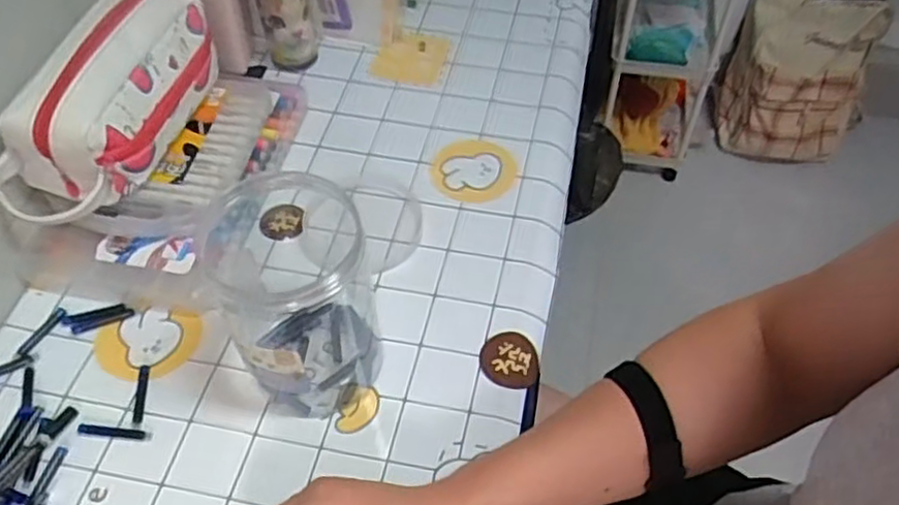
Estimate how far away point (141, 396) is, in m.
0.521
